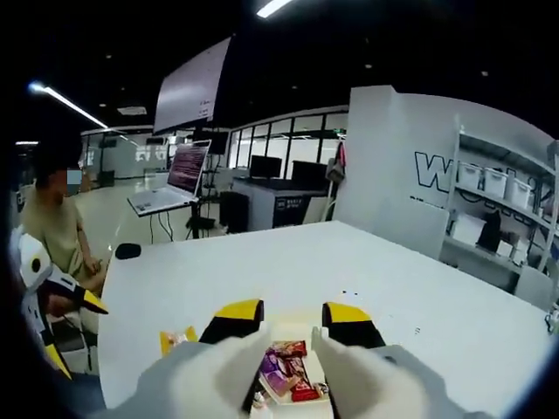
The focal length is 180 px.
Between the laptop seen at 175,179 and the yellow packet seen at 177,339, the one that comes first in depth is the yellow packet.
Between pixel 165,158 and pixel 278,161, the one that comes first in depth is pixel 278,161.
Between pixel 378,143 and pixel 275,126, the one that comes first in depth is pixel 378,143.
